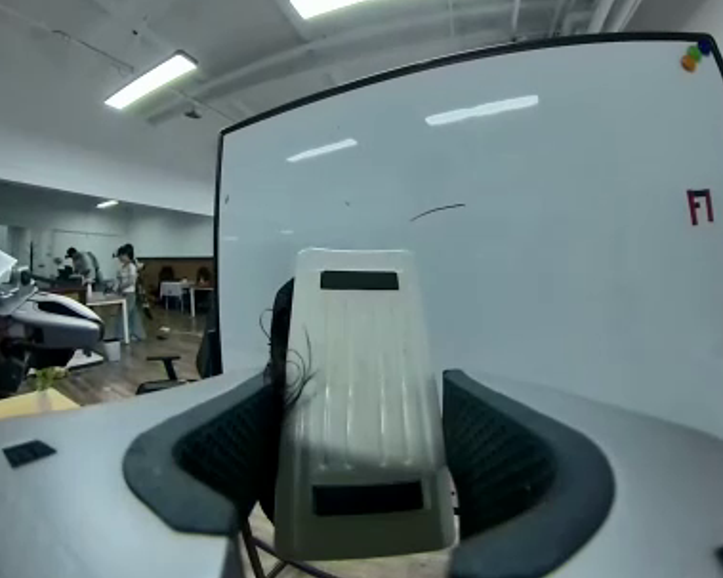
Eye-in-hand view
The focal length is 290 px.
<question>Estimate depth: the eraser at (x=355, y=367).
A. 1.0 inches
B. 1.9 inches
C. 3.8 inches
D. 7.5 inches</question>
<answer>C. 3.8 inches</answer>
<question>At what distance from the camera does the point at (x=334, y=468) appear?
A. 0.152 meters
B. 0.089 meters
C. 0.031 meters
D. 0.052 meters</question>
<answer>B. 0.089 meters</answer>
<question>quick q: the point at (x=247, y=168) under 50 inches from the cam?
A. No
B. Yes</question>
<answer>B. Yes</answer>
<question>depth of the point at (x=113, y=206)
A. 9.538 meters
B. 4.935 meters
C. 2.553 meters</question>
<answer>B. 4.935 meters</answer>
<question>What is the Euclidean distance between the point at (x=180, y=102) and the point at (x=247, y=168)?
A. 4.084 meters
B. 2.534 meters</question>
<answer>A. 4.084 meters</answer>
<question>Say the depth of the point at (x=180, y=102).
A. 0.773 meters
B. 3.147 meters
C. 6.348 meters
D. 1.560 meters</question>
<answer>B. 3.147 meters</answer>
